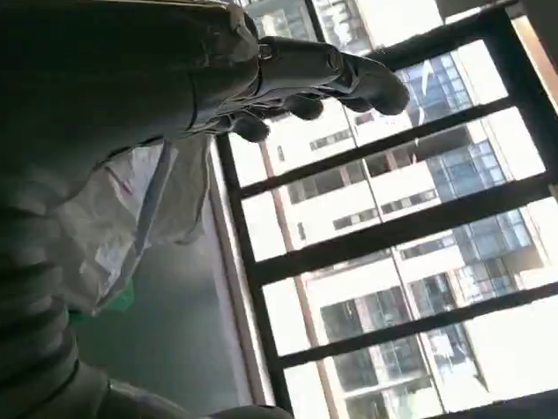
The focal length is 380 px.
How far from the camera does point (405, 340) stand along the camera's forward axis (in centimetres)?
215.1

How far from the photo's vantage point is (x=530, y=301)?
6.422 ft

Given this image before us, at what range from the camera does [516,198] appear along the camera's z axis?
2.085 meters

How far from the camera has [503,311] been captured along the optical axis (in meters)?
2.003

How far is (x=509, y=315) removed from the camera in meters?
1.985

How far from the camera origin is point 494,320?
79.14 inches
